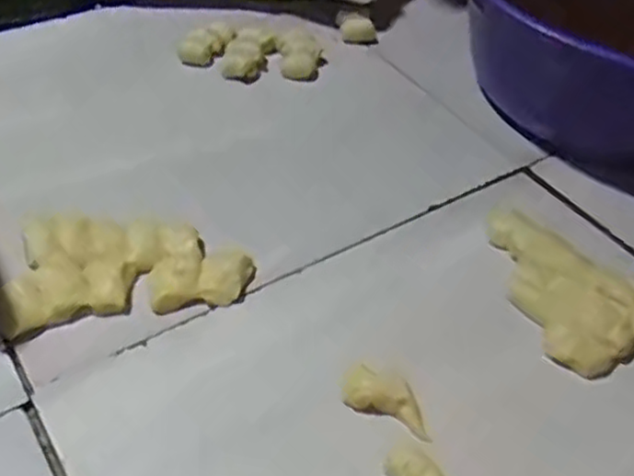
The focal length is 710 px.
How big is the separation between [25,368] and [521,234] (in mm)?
415

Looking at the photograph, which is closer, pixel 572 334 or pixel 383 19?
pixel 572 334

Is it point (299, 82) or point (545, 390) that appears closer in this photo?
point (545, 390)

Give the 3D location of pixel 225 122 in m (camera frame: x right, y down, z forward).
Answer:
(-0.099, -0.125, 0.768)

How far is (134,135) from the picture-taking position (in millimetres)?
741

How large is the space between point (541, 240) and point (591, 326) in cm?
9.3

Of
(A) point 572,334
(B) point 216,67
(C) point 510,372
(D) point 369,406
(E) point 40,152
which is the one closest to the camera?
(D) point 369,406

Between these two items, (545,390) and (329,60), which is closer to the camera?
(545,390)

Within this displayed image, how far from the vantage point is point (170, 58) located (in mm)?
786

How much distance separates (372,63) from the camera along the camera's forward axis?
792 mm

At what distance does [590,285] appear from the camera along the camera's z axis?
57.3 centimetres

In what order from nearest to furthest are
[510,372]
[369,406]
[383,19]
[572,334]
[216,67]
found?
[369,406] < [572,334] < [510,372] < [216,67] < [383,19]

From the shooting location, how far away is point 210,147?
0.76 m

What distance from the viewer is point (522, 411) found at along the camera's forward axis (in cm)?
61.4

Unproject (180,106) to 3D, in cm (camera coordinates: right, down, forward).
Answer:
(-14.7, -14.3, 76.6)

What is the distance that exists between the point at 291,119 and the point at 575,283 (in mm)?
356

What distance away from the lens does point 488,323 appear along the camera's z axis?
61.5 cm

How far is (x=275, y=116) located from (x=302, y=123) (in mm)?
30

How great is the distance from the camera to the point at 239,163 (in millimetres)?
758

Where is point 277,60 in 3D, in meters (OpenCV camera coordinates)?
(-0.045, -0.201, 0.800)

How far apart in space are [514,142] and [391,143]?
0.13 meters

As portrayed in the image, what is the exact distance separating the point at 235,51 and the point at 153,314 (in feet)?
1.22

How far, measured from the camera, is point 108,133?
0.73 meters
